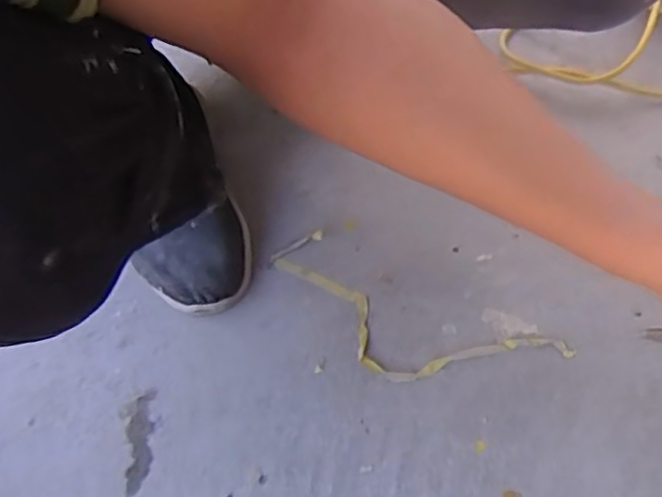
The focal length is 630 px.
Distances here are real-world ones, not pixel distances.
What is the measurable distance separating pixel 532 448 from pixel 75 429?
0.39m

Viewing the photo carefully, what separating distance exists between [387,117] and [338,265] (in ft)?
0.93

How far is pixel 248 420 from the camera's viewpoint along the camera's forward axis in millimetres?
529

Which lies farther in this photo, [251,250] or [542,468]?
[251,250]

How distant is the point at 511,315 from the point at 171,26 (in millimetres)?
371

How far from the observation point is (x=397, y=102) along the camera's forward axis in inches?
12.63

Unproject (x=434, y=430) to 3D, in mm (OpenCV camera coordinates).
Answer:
(88, 154, 506)

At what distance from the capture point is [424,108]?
320mm

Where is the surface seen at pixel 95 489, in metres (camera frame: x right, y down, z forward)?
(-0.189, 0.198, 0.517)

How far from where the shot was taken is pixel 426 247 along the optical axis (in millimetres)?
588

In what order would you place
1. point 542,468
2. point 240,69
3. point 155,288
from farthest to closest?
1. point 155,288
2. point 542,468
3. point 240,69

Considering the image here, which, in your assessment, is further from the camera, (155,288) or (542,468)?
(155,288)

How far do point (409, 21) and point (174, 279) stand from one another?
33.8 cm

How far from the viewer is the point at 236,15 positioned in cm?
30.0

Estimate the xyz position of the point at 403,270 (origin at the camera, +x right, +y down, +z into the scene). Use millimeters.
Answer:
(69, 22, 578)

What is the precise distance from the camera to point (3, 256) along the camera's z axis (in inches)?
9.04

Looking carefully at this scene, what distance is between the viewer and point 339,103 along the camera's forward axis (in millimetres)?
324

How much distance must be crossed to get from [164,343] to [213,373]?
0.197ft

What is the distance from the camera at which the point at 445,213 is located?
60.9 cm

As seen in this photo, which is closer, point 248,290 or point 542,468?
point 542,468

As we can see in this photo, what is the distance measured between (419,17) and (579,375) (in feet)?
1.09

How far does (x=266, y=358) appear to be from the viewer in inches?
21.90

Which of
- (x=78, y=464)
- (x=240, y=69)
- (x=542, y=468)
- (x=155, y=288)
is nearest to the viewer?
(x=240, y=69)
